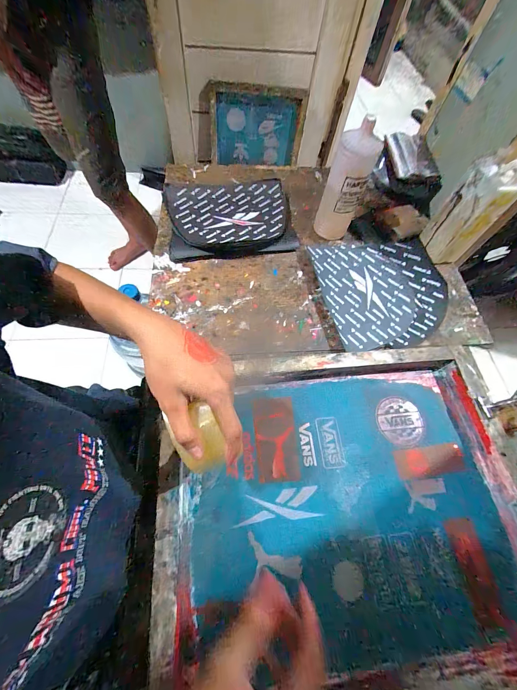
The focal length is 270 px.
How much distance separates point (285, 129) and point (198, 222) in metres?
1.138

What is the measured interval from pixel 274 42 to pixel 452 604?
1651 mm

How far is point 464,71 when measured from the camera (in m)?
0.624

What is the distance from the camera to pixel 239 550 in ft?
1.241

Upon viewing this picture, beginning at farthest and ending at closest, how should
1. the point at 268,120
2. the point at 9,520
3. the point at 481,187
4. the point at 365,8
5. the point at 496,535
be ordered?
the point at 268,120 → the point at 365,8 → the point at 481,187 → the point at 496,535 → the point at 9,520

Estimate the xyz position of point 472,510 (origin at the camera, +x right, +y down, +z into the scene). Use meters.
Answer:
(0.329, 0.254, 0.416)

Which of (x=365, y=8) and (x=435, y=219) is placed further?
(x=365, y=8)

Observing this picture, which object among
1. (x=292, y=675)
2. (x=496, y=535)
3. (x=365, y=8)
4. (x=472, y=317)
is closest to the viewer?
(x=292, y=675)

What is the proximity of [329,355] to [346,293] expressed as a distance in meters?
0.183

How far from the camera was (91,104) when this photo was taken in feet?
2.281

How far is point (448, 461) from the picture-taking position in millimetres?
451

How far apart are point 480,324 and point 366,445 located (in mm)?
386

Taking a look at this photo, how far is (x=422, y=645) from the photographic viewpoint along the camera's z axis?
0.341 m

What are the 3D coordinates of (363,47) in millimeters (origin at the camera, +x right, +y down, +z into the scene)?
(448, -1275, 1159)

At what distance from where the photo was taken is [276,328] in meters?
0.552

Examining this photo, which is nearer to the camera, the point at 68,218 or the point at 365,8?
the point at 365,8

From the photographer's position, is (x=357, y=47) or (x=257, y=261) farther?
(x=357, y=47)

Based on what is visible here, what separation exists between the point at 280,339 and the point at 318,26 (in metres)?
1.287

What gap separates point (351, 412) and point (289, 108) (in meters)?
1.490

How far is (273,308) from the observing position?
57.1 cm

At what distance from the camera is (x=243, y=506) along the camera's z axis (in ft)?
1.325

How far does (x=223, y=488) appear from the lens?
16.25 inches

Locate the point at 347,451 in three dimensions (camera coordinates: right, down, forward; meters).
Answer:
(0.148, 0.178, 0.451)
